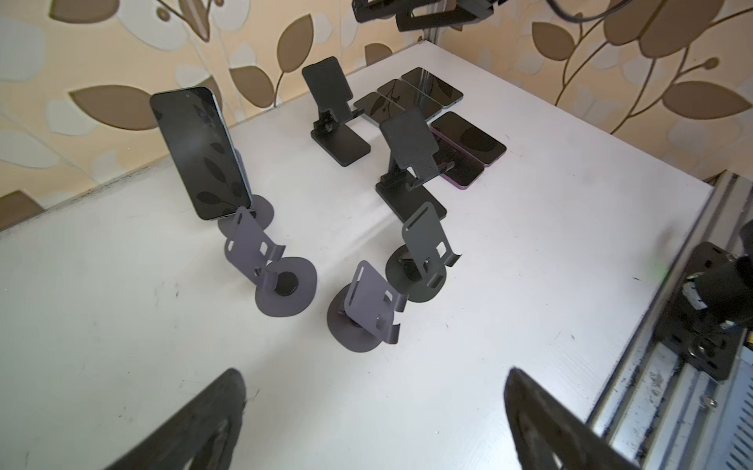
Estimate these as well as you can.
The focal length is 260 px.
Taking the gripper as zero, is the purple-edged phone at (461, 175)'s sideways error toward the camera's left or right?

right

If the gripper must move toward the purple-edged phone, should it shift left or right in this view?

right

